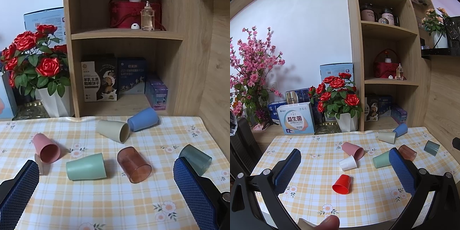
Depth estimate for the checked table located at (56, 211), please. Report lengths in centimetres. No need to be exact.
About 39 centimeters from the camera.

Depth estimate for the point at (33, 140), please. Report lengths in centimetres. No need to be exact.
About 56 centimeters from the camera.

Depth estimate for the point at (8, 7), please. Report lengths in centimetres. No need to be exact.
About 75 centimeters from the camera.

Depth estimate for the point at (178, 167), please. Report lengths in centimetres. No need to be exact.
About 11 centimeters from the camera.

